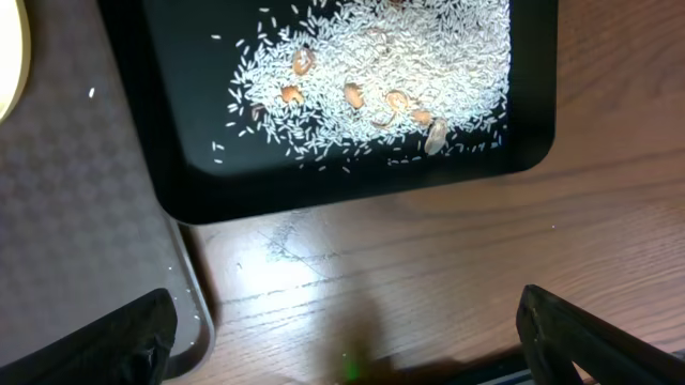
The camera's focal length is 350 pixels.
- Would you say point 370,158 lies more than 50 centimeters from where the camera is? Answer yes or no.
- no
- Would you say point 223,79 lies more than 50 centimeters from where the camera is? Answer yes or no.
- no
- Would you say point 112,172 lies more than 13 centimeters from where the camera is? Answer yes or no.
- yes
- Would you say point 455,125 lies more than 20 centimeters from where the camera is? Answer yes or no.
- yes
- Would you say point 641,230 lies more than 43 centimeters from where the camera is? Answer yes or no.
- no
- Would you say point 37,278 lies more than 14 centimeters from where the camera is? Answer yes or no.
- yes
